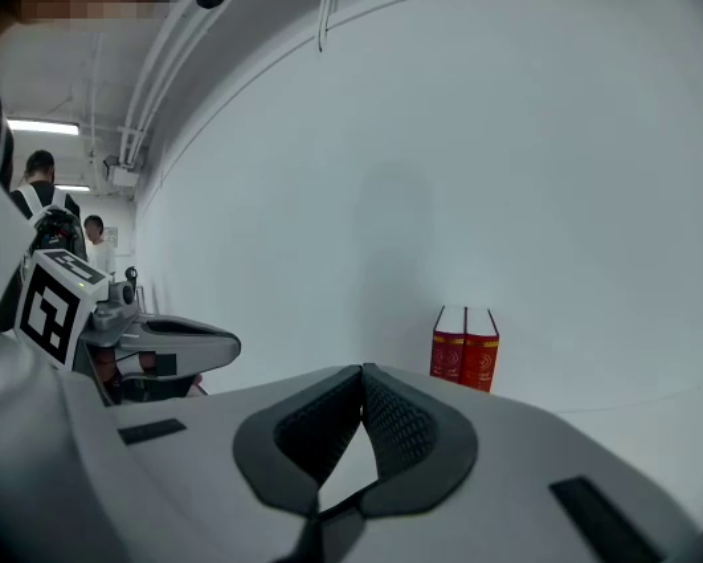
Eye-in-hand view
What's the distance from my viewpoint to the books at (x=470, y=351) in mm?

262 mm

Of the spot at (x=354, y=186) and the spot at (x=449, y=198), which one is farther from the camera?

the spot at (x=354, y=186)

Say the depth of the spot at (x=285, y=319). (Unit: mm)

695 mm

Quick one: depth of the spot at (x=332, y=233) in mm?

556 mm

What's the spatial distance between the books at (x=470, y=351) and the spot at (x=354, y=186) in mm?

469 mm

Estimate the real-world distance between the spot at (x=322, y=315) and the spot at (x=449, y=198). (Unit: mm)

473 mm

Can you measure the spot at (x=368, y=322) to the spot at (x=285, y=319) in mm?

327 mm

Which is closest to the camera between the spot at (x=412, y=200) and the spot at (x=322, y=315)?

the spot at (x=412, y=200)

